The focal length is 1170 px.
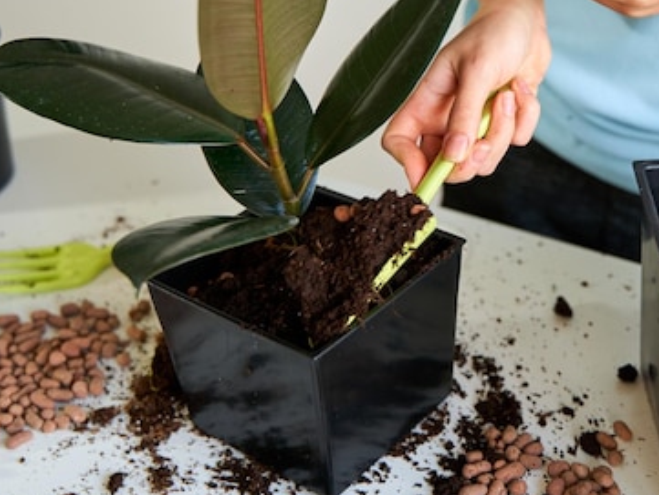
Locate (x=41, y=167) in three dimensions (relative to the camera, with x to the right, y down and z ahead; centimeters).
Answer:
(-34, -10, 143)

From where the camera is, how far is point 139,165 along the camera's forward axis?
4.66 feet

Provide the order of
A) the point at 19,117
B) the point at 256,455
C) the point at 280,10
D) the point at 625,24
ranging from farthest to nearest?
the point at 19,117 → the point at 625,24 → the point at 256,455 → the point at 280,10

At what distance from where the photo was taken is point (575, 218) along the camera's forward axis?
1341 mm

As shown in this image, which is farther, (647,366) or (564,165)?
(564,165)

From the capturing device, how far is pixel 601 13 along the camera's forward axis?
3.96ft

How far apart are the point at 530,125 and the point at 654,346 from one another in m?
0.21

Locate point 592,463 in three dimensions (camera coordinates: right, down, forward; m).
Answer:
(0.22, 0.18, 0.97)

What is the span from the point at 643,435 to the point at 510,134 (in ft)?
0.92

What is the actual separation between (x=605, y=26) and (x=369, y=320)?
1.67ft

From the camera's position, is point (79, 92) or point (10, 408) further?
point (10, 408)

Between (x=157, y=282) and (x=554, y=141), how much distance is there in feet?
1.81

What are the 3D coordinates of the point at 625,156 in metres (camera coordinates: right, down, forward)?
(0.32, -0.10, 1.25)

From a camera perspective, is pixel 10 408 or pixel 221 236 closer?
pixel 221 236

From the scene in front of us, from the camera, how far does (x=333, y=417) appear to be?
0.90 m

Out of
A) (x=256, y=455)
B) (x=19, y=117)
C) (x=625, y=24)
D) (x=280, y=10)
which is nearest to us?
(x=280, y=10)

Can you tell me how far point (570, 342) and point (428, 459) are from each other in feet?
0.67

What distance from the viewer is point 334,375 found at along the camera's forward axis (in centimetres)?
87

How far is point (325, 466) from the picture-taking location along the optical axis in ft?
3.03

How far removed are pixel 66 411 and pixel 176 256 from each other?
1.05ft

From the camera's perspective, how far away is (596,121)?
1.26 metres

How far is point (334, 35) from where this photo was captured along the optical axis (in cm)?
251

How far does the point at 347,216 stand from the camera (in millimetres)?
933
